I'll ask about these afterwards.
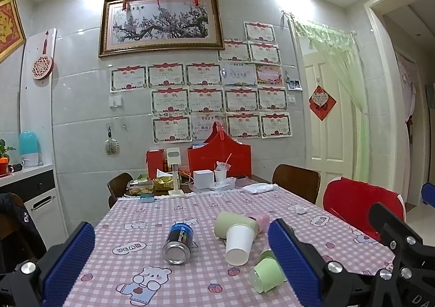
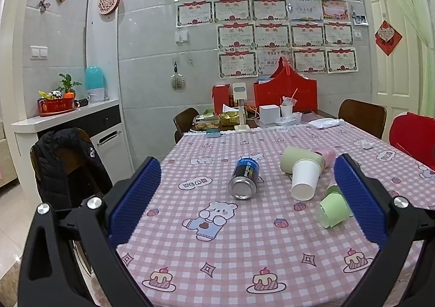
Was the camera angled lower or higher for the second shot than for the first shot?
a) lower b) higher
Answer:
a
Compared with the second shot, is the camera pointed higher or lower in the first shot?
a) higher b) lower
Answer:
a
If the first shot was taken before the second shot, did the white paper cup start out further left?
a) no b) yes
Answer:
b
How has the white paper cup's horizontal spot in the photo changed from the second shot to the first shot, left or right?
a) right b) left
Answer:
b
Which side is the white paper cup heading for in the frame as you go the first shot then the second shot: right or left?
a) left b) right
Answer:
b
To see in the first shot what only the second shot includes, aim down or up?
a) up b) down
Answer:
b
